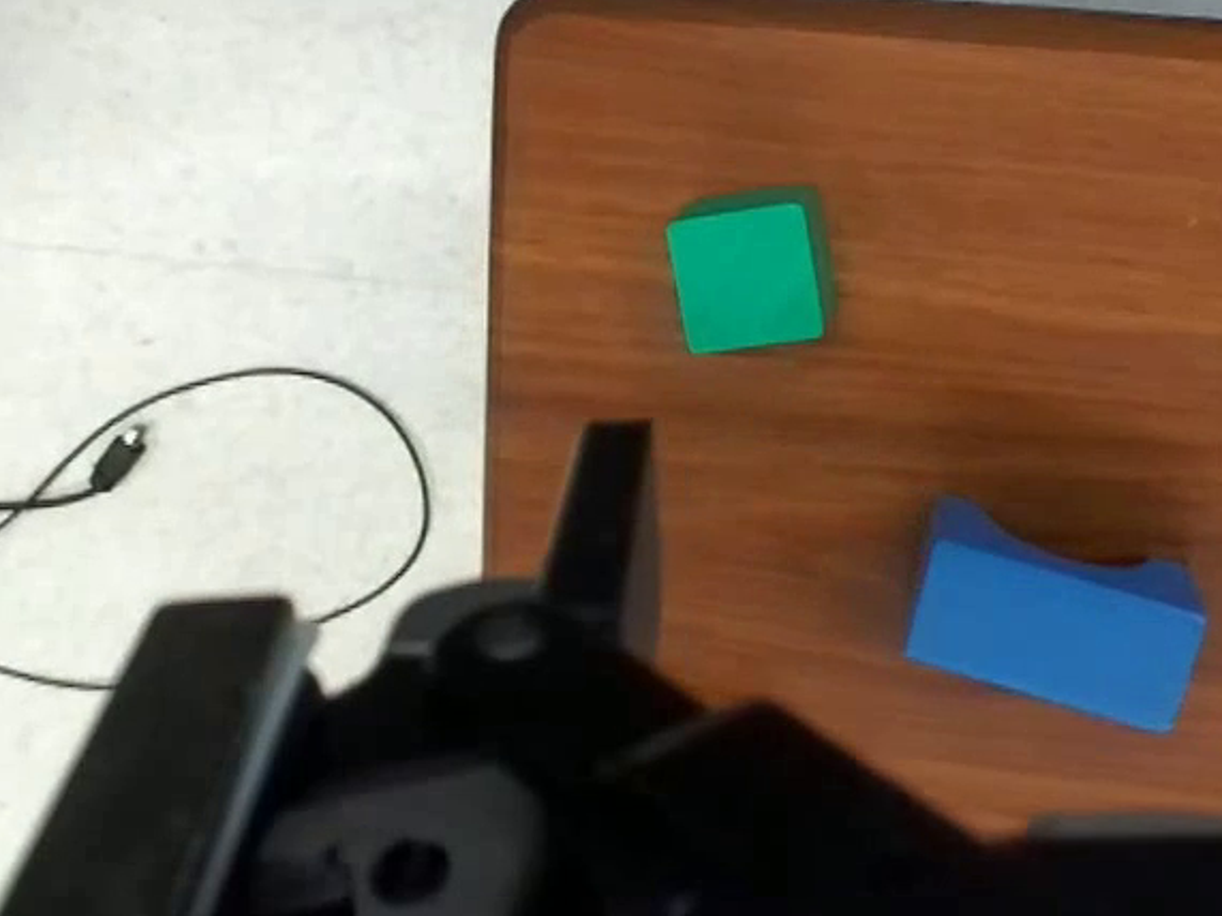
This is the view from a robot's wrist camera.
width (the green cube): 3.1 cm
